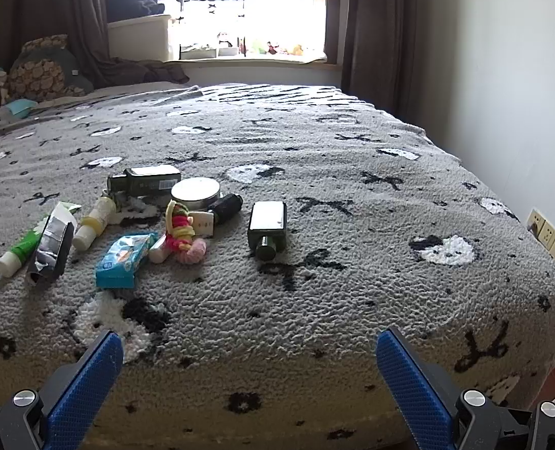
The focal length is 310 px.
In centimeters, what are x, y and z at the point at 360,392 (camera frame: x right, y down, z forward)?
(7.5, 14.2, 23.7)

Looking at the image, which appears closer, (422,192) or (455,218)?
(455,218)

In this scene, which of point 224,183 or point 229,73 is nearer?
point 224,183

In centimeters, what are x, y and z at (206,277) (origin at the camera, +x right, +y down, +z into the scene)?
(-6.7, 5.0, 29.0)

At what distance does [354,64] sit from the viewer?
160.9 cm

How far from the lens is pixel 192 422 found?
0.23m

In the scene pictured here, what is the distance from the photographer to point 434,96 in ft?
5.17

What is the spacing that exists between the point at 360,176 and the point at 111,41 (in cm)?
173.9

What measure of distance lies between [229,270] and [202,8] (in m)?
2.19

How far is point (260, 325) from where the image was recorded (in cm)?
25.2

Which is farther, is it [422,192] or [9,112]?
[9,112]

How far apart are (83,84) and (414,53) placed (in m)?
1.97

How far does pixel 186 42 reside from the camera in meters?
1.76

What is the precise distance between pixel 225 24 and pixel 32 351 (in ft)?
7.55

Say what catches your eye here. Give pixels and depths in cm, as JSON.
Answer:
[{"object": "green bottle", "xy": [268, 228], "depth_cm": 32.1}, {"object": "pack", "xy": [125, 259], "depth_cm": 27.1}]

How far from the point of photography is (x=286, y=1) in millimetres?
2025

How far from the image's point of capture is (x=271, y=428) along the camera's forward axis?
0.24 meters

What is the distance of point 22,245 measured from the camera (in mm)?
289
